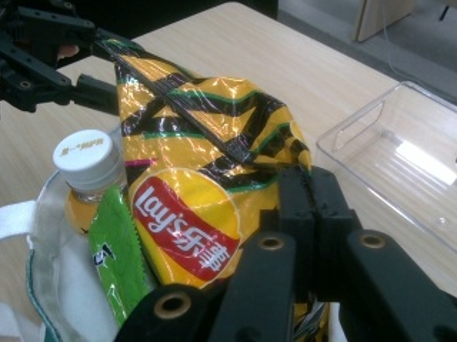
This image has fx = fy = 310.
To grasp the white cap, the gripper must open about 0.029 meters.
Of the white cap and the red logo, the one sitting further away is the white cap.
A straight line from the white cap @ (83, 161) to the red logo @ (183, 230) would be 0.068 meters long.
